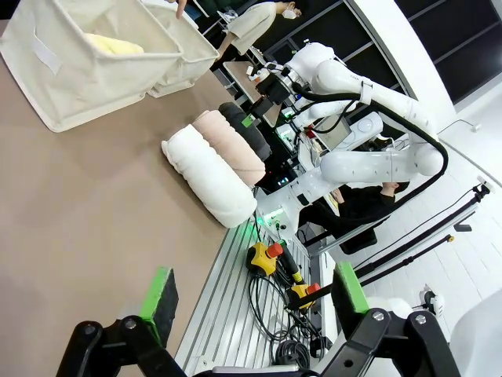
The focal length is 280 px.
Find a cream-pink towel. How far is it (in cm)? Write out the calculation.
Location: (229, 144)
Endpoints: (202, 114), (260, 178)
Span in pixels = sqrt((260 - 202)**2 + (178 - 114)**2) = 86 px
Physical span ~ 20.7 cm
Depth = focal length * physical span / span in pixels = 280 * 20.7 / 86 = 67.4 cm
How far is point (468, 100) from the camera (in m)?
3.710
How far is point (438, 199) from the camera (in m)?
3.020
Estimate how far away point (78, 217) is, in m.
0.299
